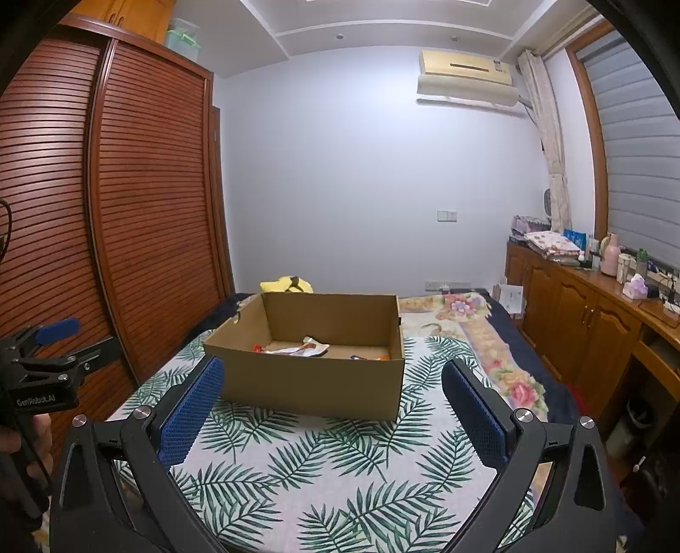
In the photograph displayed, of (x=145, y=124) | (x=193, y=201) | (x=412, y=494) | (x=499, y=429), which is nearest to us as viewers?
(x=499, y=429)

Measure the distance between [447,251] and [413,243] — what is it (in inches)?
12.36

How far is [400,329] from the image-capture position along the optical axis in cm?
40.2

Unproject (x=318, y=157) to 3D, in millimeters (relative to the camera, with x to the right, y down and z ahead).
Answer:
(-118, -1049, 2026)

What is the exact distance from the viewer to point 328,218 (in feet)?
7.16

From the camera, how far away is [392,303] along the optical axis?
0.54 metres

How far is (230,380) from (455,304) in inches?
50.41

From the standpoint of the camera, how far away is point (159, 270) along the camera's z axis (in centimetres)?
90.8

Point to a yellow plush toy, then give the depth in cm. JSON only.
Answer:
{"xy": [287, 283], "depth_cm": 127.5}

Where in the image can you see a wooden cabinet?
(594, 322)

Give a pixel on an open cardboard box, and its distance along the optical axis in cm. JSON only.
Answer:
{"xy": [314, 383], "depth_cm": 35.4}

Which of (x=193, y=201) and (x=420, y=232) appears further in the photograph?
(x=420, y=232)

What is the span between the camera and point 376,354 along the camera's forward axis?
1.789 ft

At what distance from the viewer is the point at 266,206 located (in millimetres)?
2241

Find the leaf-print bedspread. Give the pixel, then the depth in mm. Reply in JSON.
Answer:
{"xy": [340, 467], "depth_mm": 285}

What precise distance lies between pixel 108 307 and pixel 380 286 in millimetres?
2041

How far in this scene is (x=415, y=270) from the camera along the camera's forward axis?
219.5 cm

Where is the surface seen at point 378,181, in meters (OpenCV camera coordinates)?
(0.369, -0.830, 2.012)

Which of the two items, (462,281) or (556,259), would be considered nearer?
(556,259)

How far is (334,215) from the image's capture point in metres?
2.17

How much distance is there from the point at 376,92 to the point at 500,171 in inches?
49.30
